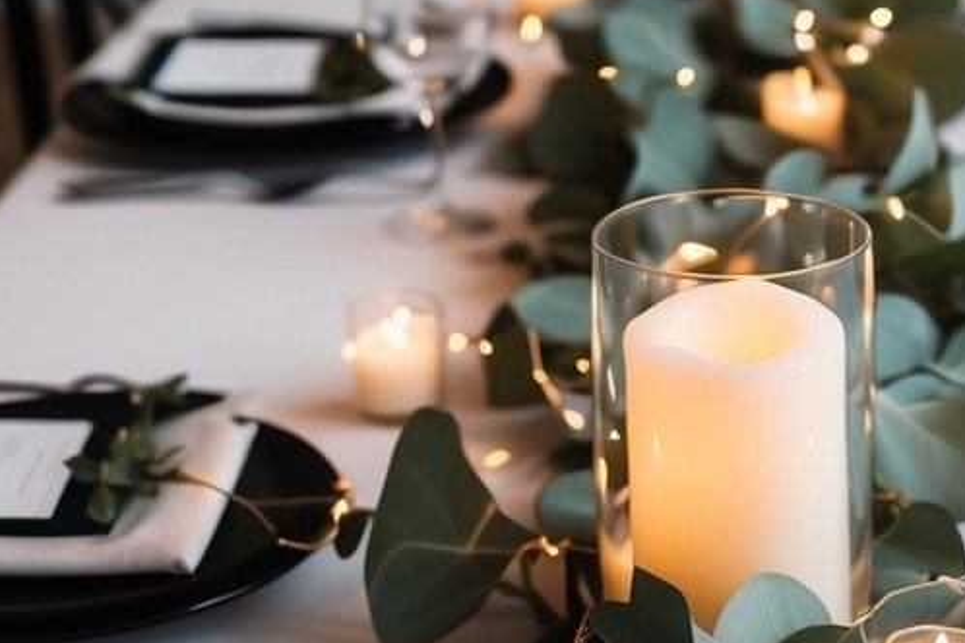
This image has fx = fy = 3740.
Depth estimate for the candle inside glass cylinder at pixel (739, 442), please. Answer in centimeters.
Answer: It's about 162.9 centimeters away.
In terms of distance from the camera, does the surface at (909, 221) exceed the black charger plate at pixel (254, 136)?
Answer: no
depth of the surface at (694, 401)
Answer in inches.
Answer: That's 63.9 inches.
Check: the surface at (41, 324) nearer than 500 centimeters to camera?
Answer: yes
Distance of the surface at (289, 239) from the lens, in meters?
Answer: Roughly 2.254 meters.
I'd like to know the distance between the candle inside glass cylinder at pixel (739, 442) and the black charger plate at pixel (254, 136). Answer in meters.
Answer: It comes to 0.827 meters.
